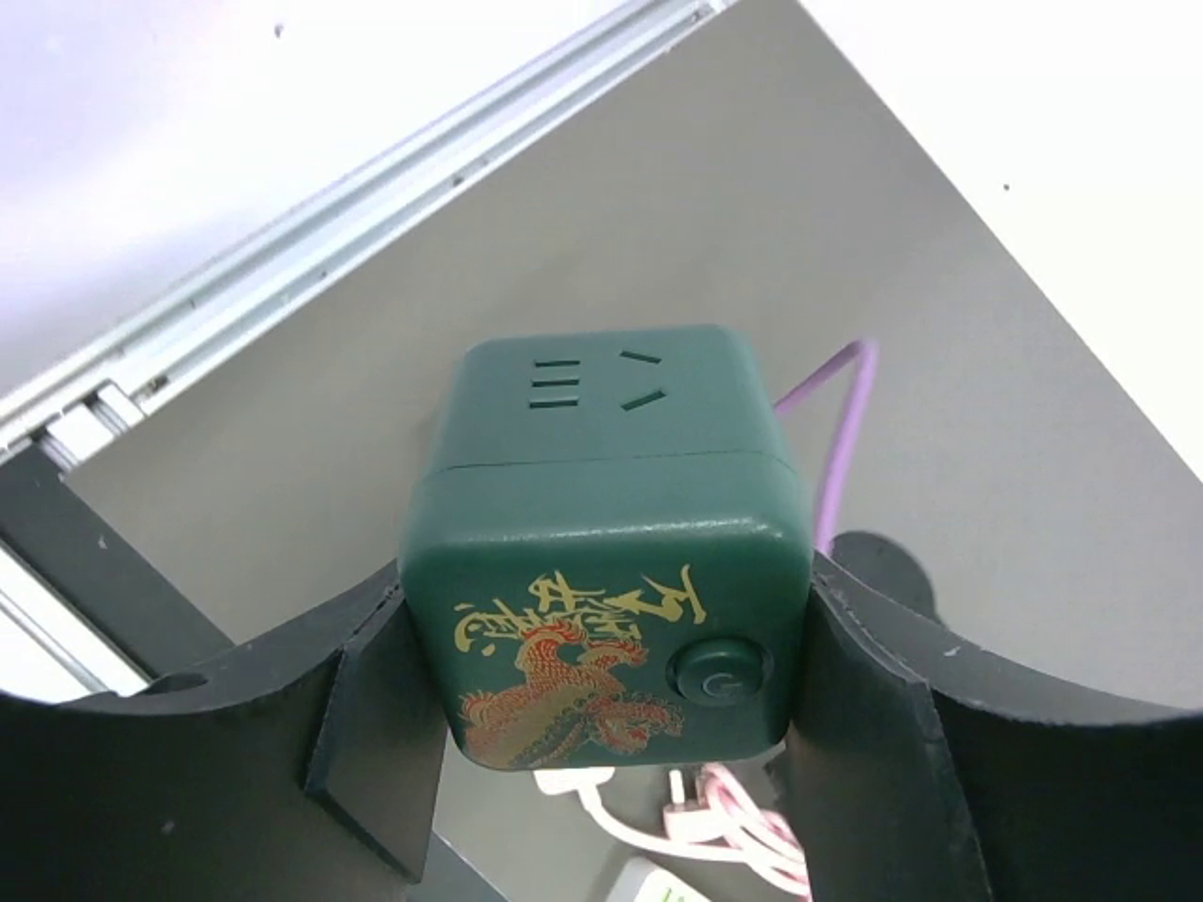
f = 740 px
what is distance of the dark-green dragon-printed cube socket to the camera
~0.097 m

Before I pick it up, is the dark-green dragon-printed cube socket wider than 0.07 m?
no

